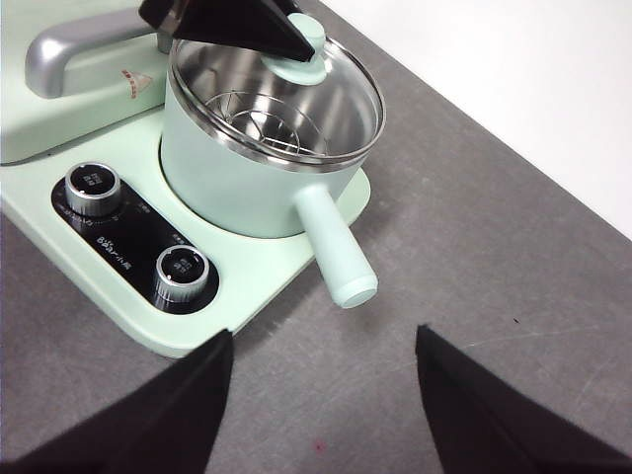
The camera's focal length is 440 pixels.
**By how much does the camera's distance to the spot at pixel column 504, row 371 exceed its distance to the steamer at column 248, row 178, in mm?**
Measured from the camera, the spot at pixel column 504, row 371 sits behind the steamer at column 248, row 178 by 139mm.

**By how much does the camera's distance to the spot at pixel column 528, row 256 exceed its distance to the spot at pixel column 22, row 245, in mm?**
Measured from the camera, the spot at pixel column 528, row 256 sits behind the spot at pixel column 22, row 245 by 213mm.

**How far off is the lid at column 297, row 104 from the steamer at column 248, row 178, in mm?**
The straight-line distance between the steamer at column 248, row 178 and the lid at column 297, row 104 is 108mm.

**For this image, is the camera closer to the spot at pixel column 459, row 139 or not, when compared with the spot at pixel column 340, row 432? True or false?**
false

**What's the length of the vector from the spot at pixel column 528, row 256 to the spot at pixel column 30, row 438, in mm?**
Measured point to point, the spot at pixel column 528, row 256 and the spot at pixel column 30, row 438 are 520mm apart.

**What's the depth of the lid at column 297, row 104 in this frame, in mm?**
The estimated depth of the lid at column 297, row 104 from the camera is 369mm.

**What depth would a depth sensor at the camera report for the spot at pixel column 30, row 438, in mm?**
The distance between the lens and the spot at pixel column 30, row 438 is 270mm.

